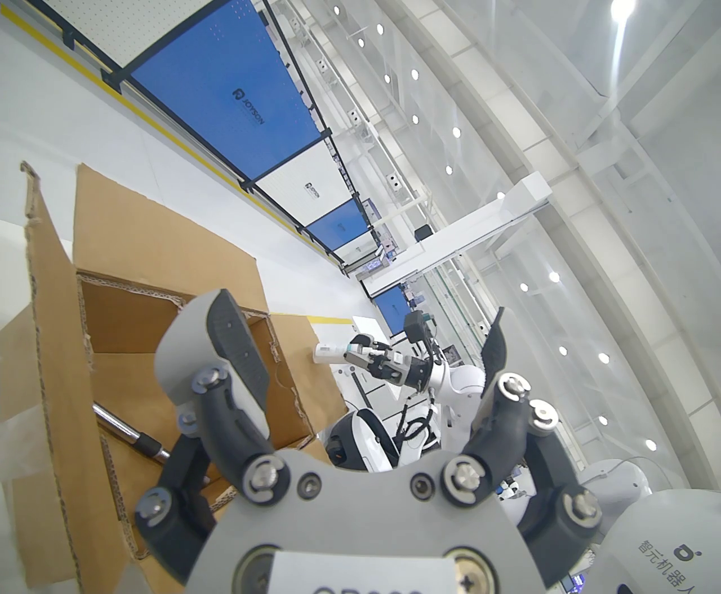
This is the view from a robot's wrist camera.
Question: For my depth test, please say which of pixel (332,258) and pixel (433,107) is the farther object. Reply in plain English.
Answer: I'd go with pixel (433,107).

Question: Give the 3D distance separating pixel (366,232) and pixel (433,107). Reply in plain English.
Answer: roughly 12.7 feet

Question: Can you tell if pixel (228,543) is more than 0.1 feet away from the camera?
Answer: yes

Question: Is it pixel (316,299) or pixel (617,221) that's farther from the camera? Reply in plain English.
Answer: Pixel (617,221), it's more distant.

